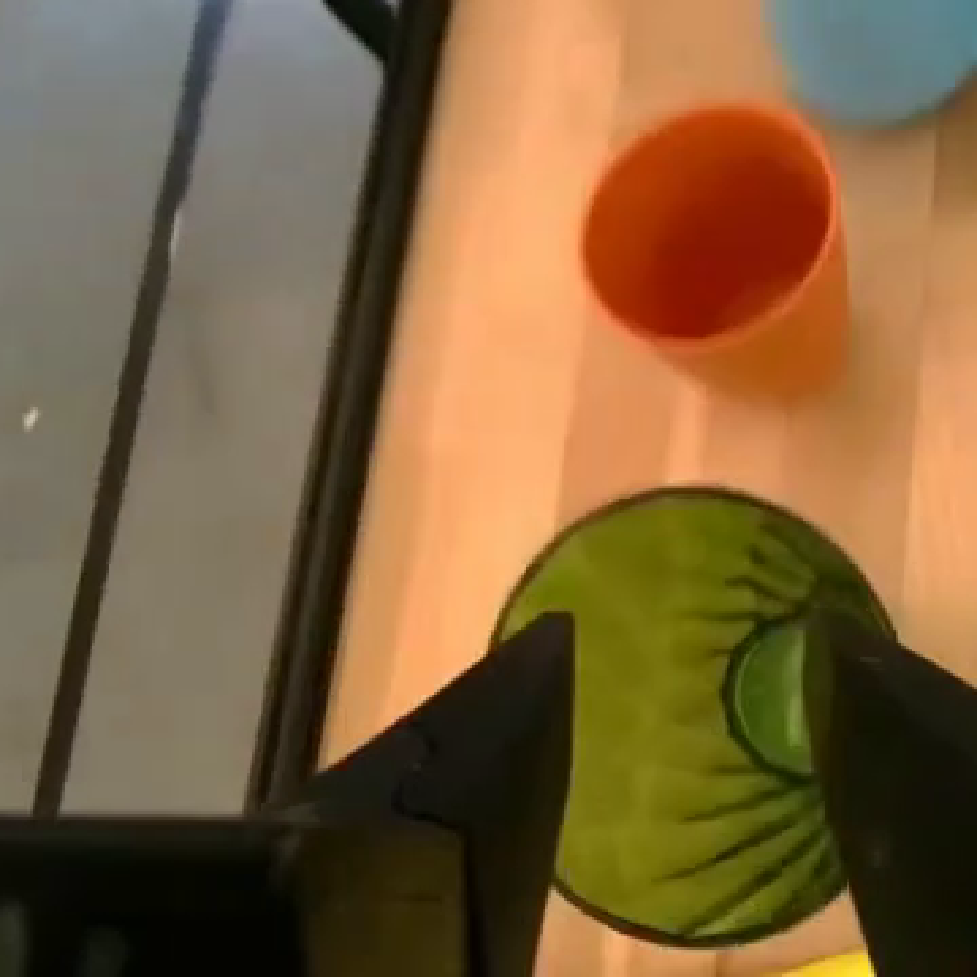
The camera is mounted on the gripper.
What's the left-right separation from the fingertips to the orange cup at x=712, y=226? Measure in mm. Roughly is fine.
right 22 millimeters

Where is the light blue mug at x=883, y=55 relative to my fingertips, in my own frame? Measure in mm. Roughly is fine.
right 85 millimeters, up 98 millimeters, forward 253 millimeters

Which one, up or down in the camera frame, makes the tool point straight at the orange cup at x=712, y=226?
up

In the direction the gripper is pointing, how far off is the orange cup at x=712, y=226? Measure in mm. Roughly is fine.
216 millimeters

